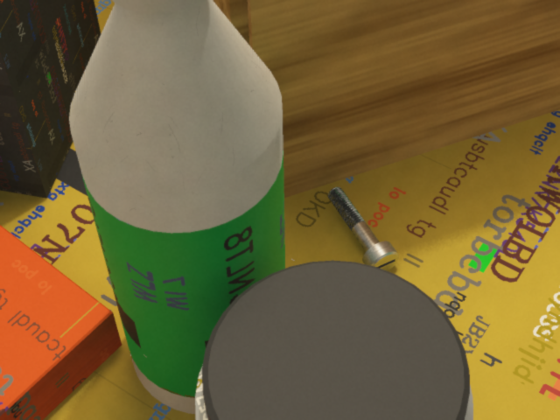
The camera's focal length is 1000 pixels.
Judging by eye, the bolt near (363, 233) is 46 cm from the camera.
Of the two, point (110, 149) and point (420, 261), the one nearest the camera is point (110, 149).
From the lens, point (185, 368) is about 38 cm away.
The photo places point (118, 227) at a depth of 32 cm.
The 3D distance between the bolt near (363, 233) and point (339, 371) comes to 16 cm.
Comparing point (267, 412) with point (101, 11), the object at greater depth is point (101, 11).
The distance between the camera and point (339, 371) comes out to 30 cm.
